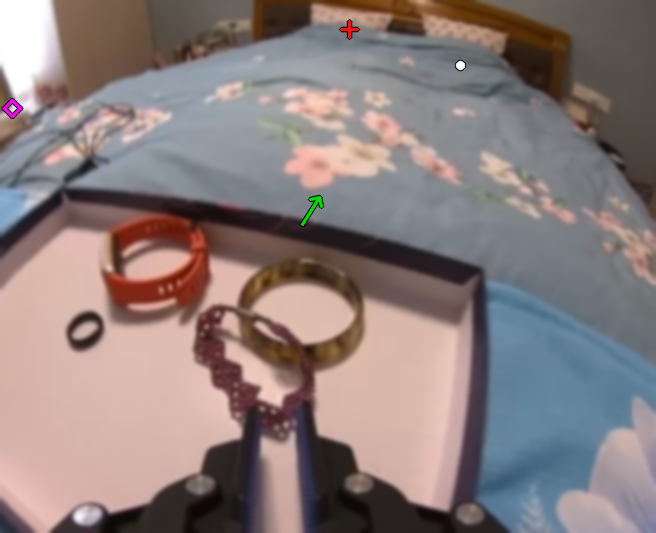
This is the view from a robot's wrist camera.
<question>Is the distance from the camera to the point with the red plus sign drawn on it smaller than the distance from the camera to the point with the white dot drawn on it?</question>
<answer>no</answer>
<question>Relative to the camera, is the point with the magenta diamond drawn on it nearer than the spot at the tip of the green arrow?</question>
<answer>no</answer>
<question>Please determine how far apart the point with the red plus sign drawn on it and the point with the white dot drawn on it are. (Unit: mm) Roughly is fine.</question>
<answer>583</answer>
